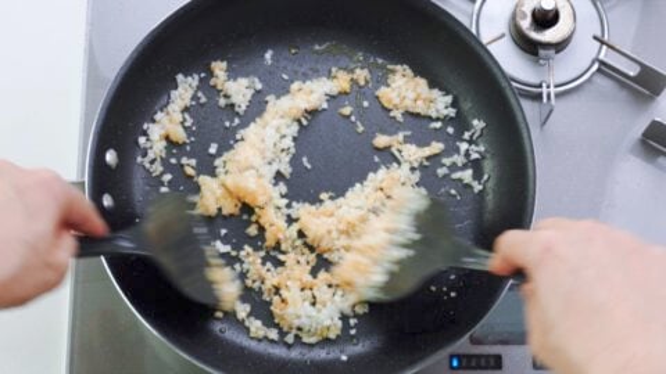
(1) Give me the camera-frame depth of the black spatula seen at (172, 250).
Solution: 908 millimetres
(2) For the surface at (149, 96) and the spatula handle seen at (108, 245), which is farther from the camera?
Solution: the surface at (149, 96)
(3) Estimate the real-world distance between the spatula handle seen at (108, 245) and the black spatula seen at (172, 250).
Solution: 47 millimetres
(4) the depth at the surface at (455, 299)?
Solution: 991 millimetres
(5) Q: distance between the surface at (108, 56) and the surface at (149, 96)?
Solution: 56 millimetres
